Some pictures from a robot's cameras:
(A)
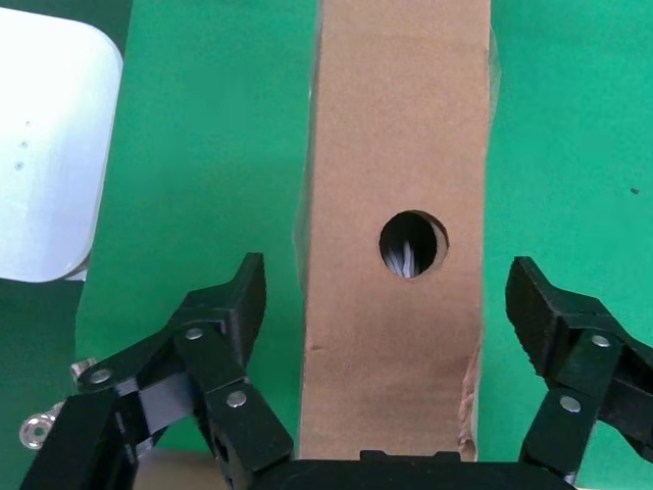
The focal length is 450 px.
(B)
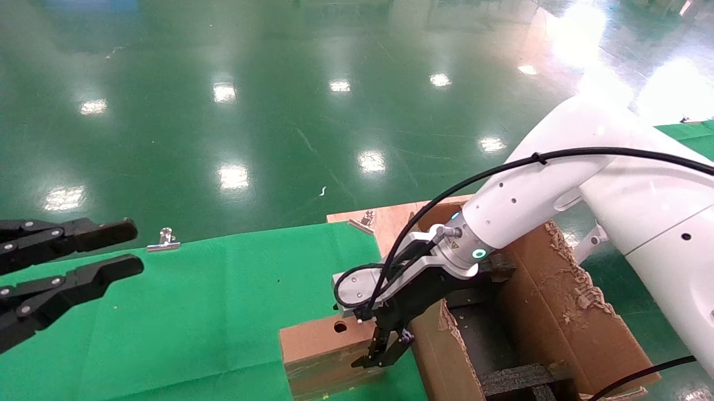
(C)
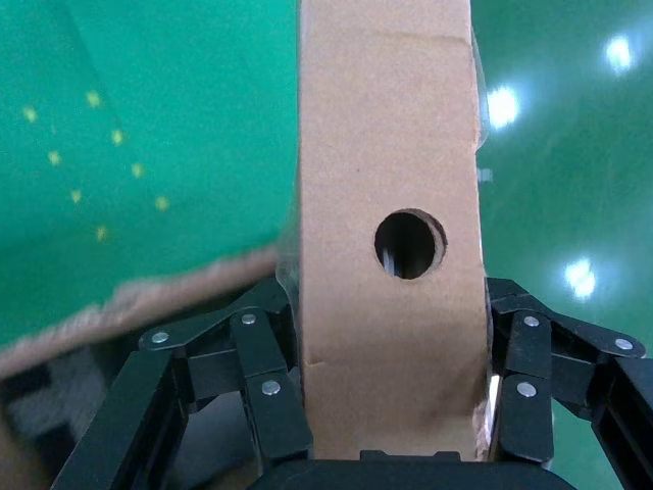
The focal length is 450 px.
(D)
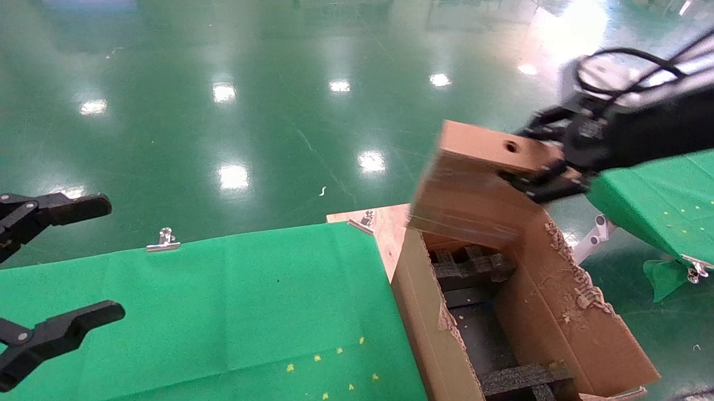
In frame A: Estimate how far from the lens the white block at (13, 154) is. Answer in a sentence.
Relative to the camera, the white block at (13, 154) sits at a depth of 43.5 cm.
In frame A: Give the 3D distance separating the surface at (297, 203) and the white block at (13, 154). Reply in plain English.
Straight-line distance, the surface at (297, 203) to the white block at (13, 154): 27.3 cm.
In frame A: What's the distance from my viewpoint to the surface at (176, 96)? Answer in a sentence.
The picture puts the surface at (176, 96) at a depth of 41.0 cm.
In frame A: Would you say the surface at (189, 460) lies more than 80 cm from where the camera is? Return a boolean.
False
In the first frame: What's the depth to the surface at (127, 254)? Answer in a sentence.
The surface at (127, 254) appears at a camera distance of 40.0 cm.
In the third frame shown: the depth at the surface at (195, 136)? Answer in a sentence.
From where the picture was taken, the surface at (195, 136) is about 60.8 cm away.
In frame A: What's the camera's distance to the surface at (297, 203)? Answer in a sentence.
Looking through the camera, the surface at (297, 203) is about 39.2 cm away.
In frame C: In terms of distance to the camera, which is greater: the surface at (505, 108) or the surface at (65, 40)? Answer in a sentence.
Of the surface at (505, 108) and the surface at (65, 40), the one with the larger depth is the surface at (505, 108).
